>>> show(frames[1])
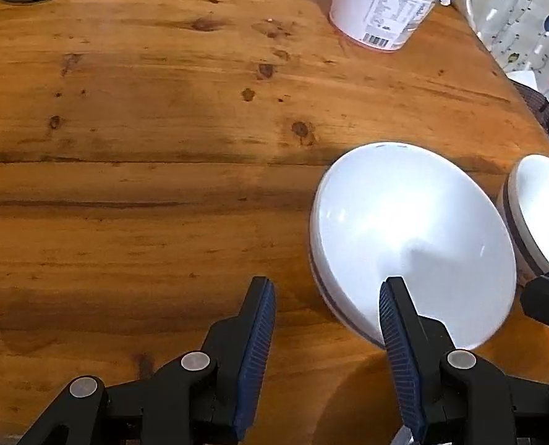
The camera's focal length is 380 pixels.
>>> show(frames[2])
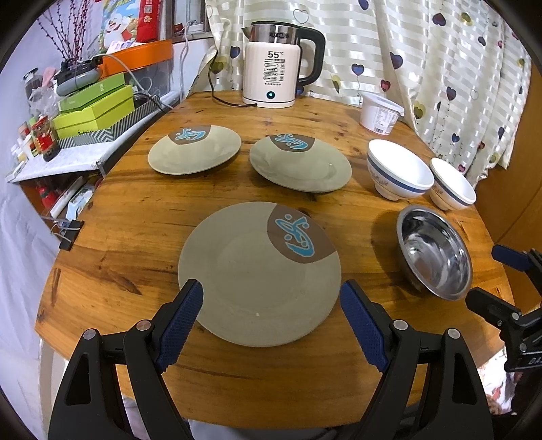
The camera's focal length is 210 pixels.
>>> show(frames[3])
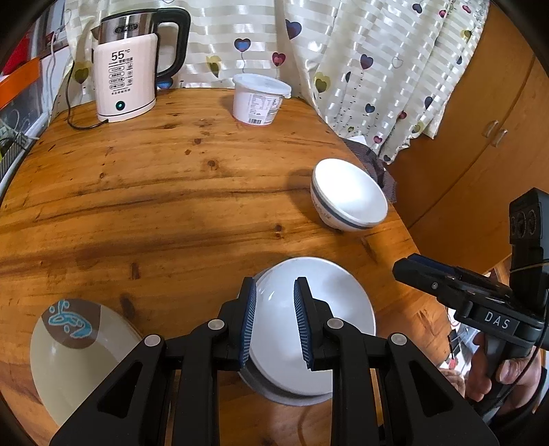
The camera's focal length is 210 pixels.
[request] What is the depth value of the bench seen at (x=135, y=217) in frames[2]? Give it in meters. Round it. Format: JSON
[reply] {"value_m": 0.22}
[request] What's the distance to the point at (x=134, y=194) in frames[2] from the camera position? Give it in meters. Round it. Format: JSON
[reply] {"value_m": 0.24}
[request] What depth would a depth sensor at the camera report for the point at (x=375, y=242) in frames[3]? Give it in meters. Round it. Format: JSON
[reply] {"value_m": 0.30}
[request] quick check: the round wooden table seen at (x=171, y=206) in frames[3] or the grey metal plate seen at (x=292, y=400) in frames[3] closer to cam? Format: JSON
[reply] {"value": "grey metal plate"}
